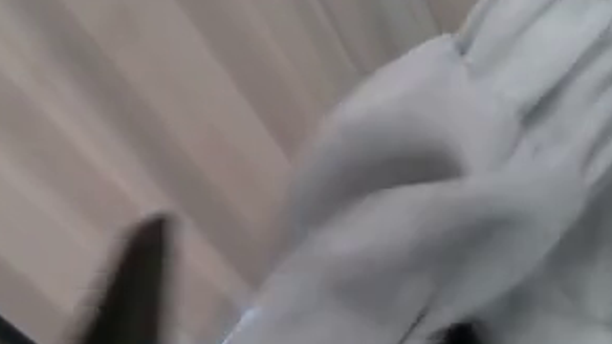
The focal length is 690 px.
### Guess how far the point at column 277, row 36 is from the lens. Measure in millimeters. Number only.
1290

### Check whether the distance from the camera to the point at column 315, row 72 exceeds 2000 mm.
Nope.

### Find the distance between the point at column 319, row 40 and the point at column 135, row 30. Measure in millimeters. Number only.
351

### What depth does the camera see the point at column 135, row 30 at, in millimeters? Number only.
1152

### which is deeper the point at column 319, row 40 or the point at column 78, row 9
point at column 319, row 40

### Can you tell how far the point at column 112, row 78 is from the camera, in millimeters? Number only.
1168

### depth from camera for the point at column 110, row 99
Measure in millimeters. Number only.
1182

